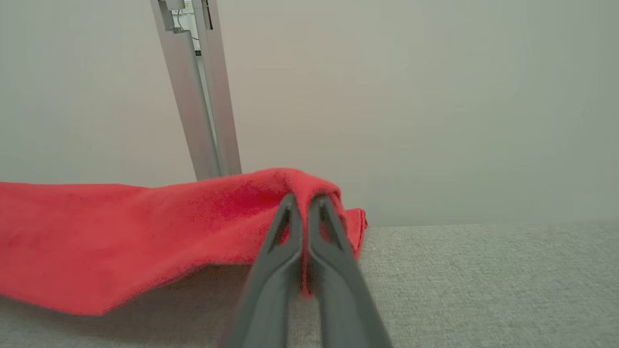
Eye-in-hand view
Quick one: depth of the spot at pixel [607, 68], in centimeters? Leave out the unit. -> 43
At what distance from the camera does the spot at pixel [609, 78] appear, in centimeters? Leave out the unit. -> 43
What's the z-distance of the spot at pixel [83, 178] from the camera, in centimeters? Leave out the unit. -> 52
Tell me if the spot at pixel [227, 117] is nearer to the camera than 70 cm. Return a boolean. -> True
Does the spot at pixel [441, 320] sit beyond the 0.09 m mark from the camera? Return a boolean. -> True
